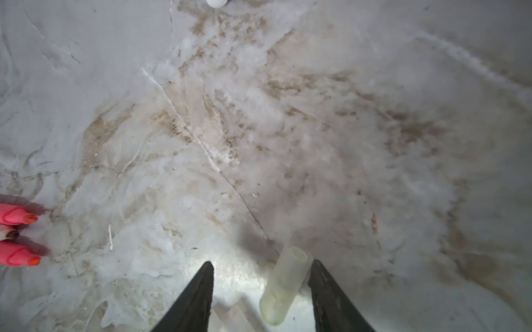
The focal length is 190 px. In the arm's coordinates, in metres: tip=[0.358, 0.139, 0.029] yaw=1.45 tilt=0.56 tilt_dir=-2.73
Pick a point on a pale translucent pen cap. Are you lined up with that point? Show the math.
Pale translucent pen cap: at (284, 284)
Spot straight below the gripper: (266, 258)
Error right in the picture ≈ 0.011 m
Error up in the picture ≈ -0.011 m
Picture right, in the arm's axes = (cos(yaw), sin(yaw)) = (cos(1.45), sin(1.45)) = (0.121, 0.993)
Picture up, in the arm's axes = (-sin(yaw), cos(yaw)) = (-0.993, 0.121)
Move = error right · picture right + error up · picture up = 0.011 · (0.121, 0.993) + (-0.011) · (-0.993, 0.121) = (0.012, 0.010) m
New position = tip + move = (0.358, 0.139) + (0.012, 0.010) = (0.370, 0.149) m
Distance to move = √(0.012² + 0.010²) = 0.016 m
Lined up (within 0.02 m)? 0.016 < 0.02, so yes
